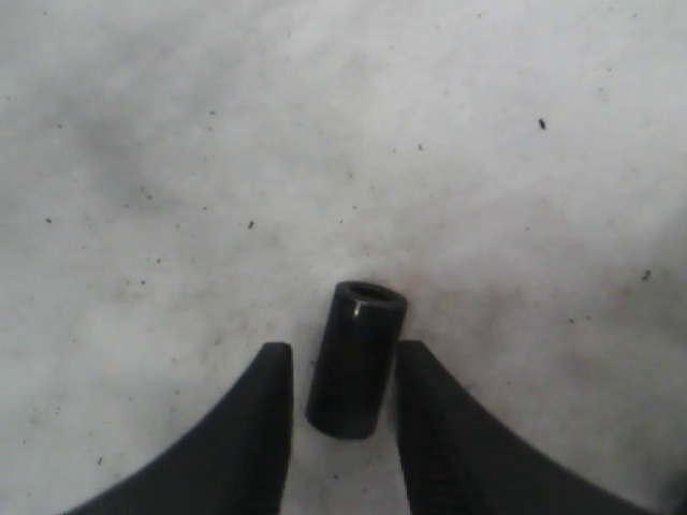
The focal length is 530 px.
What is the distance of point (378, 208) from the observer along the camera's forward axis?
0.130 m

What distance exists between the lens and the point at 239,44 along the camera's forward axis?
0.424 feet

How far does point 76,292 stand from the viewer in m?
0.140

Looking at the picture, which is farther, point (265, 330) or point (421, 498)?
point (265, 330)

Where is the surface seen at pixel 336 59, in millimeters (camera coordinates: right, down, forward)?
(-2, -42, 127)

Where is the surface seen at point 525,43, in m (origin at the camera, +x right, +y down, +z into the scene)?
(0.042, -0.044, 0.123)

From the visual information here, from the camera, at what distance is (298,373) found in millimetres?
136

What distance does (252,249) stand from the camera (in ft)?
0.440

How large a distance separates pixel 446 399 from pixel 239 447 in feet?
0.115

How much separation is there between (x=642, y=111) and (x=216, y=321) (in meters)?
0.115

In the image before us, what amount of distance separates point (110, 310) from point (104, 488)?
5.0 centimetres

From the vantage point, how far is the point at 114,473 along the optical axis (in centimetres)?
14.4

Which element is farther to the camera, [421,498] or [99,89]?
[99,89]

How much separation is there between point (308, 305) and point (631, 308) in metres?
0.078

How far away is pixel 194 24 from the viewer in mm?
130

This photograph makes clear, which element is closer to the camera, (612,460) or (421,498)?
(421,498)

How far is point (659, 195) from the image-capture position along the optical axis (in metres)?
0.124

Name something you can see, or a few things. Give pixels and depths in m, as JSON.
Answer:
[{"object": "short black sleeve", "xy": [354, 359], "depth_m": 0.120}]
